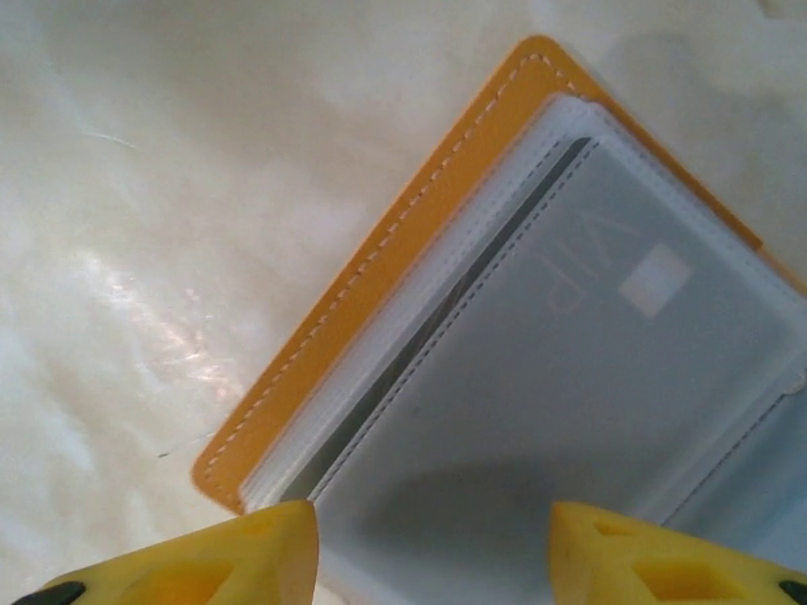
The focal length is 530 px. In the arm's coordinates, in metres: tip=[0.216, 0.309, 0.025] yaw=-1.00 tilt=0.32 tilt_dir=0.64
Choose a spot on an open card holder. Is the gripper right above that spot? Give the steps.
Open card holder: pixel (390, 256)
Where the gripper would land: (434, 513)
Error right in the image ≈ -0.007 m
Error up in the image ≈ 0.048 m
Image right, in the arm's axes = (cos(yaw), sin(yaw)) = (cos(-1.00), sin(-1.00)) = (0.540, -0.841)
Image up, in the arm's axes = (-sin(yaw), cos(yaw)) = (0.841, 0.540)
Move = error right × image right + error up × image up = -0.007 × (0.540, -0.841) + 0.048 × (0.841, 0.540) = (0.037, 0.032) m
New position = tip + move = (0.216, 0.309) + (0.037, 0.032) = (0.253, 0.341) m
Distance to move = √(0.037² + 0.032²) = 0.049 m
Lined up (within 0.02 m)? 0.049 ≥ 0.02, so no
